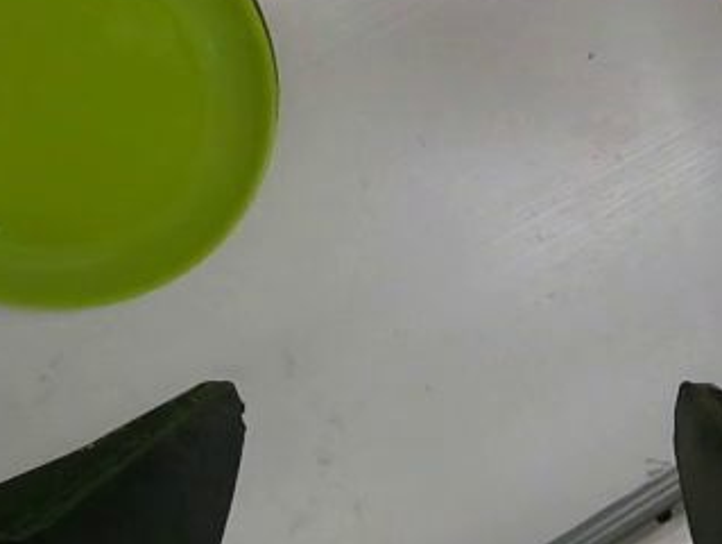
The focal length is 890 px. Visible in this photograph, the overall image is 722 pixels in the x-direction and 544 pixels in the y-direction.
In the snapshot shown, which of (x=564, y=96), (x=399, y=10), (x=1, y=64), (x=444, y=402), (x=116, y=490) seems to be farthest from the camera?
(x=444, y=402)

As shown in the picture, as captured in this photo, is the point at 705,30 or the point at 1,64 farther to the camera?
the point at 705,30

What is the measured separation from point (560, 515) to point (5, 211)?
290 mm

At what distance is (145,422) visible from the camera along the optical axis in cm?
12.7

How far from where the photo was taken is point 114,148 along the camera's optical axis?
1.109 feet

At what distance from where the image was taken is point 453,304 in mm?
394

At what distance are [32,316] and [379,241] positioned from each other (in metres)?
0.138

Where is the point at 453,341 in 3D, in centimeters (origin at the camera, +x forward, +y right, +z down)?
(39.9, 4.3, 3.1)

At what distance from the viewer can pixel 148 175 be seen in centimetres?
34.2

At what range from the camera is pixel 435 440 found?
413 mm

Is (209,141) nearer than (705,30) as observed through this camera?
Yes

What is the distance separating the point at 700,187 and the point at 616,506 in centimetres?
17.2

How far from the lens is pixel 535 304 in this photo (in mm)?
402

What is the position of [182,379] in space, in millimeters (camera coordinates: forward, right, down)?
(381, -73, 45)

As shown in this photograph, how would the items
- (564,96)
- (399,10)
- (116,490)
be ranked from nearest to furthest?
(116,490) < (399,10) < (564,96)

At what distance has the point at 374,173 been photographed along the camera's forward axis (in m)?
0.369

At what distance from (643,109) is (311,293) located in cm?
16.7

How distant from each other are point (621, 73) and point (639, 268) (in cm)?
9.2

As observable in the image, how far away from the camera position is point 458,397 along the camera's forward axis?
40.9 cm

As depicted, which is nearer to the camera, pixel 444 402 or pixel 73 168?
pixel 73 168

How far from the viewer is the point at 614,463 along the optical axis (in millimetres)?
438

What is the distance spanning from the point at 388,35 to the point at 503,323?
0.449ft

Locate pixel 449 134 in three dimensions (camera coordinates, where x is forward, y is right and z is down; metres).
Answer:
(0.370, 0.038, -0.057)
